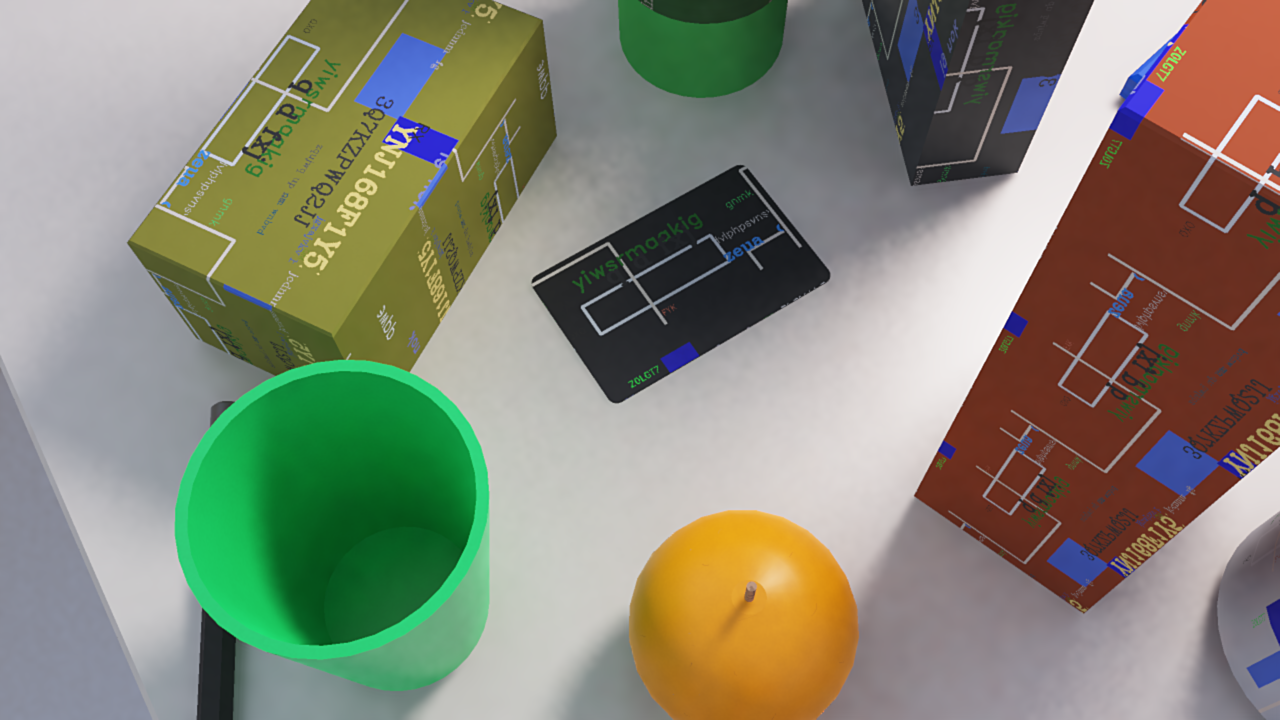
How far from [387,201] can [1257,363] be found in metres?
0.23

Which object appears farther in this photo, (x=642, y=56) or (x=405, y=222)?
(x=642, y=56)

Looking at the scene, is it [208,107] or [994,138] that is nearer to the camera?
[994,138]

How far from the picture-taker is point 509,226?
1.449ft

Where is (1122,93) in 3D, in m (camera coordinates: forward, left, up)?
(0.457, -0.169, 0.093)

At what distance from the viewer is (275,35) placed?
47.8cm

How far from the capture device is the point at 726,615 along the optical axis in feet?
1.07

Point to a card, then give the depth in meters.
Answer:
(679, 282), 0.431 meters

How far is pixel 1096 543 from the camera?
0.34 metres

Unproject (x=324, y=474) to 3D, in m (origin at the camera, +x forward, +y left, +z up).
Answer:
(0.354, 0.086, -0.031)

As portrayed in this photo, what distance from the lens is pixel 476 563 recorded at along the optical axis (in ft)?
1.00

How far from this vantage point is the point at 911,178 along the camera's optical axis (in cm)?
44.3

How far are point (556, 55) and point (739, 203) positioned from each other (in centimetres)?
9.1

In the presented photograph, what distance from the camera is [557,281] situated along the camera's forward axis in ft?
1.42

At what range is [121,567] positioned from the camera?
1.288 ft

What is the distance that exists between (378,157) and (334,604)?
0.431ft

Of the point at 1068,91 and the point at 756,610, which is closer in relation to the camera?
the point at 756,610

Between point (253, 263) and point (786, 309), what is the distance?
16.8cm
